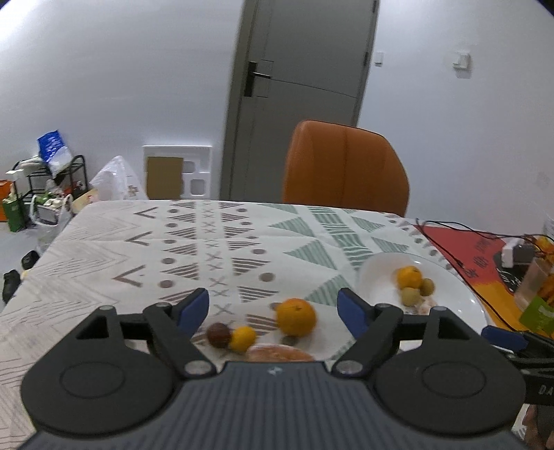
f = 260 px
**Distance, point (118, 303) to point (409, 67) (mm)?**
About 1556 mm apart.

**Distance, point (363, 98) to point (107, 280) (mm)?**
About 1803 mm apart.

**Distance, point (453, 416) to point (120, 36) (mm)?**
About 1857 mm apart.

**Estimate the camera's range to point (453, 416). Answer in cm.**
Looks like 3.4 cm.

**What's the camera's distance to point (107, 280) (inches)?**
Depth: 10.4 in.

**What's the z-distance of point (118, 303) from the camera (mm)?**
It's roughly 239 mm from the lens.

